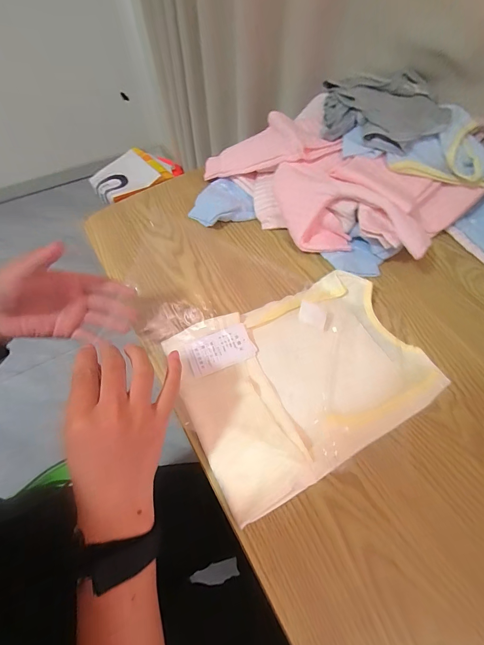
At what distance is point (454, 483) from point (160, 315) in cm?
39.0

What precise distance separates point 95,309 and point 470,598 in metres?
0.466

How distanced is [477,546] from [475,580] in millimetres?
27

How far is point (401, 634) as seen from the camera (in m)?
0.251

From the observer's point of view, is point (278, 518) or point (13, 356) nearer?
point (278, 518)

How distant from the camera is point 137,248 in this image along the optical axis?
483 millimetres

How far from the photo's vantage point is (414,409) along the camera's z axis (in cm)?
34.3

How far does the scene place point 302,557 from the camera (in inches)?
11.03

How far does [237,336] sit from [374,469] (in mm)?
211

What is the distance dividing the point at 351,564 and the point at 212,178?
1.946 ft

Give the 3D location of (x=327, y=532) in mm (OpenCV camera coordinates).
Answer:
(84, 207, 288)

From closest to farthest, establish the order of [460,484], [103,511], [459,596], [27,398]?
[103,511] → [459,596] → [460,484] → [27,398]

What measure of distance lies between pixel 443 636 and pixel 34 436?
49.76 inches

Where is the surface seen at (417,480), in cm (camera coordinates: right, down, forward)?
(18.3, 16.5, 30.6)

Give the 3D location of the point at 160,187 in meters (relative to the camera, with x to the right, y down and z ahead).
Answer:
(-0.155, -0.258, 0.560)

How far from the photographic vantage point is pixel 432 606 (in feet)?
0.845

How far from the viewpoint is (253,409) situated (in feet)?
1.099

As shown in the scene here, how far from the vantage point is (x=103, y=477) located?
0.744 feet

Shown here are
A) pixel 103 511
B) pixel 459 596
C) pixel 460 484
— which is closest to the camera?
pixel 103 511

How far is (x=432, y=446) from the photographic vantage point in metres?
0.325

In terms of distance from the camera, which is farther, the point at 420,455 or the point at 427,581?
the point at 420,455

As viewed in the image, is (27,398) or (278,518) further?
(27,398)

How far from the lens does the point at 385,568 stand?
0.272 metres
